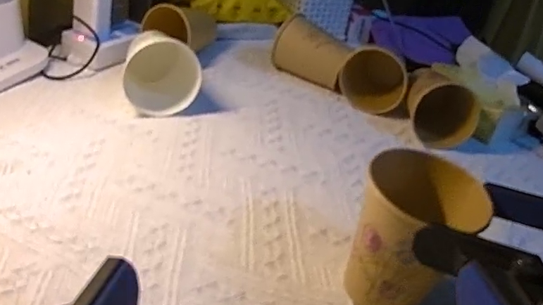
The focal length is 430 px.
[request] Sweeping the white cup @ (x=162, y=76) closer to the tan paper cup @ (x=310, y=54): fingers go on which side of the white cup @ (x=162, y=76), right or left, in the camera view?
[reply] left
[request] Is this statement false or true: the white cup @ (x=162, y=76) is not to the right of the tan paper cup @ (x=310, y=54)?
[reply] true
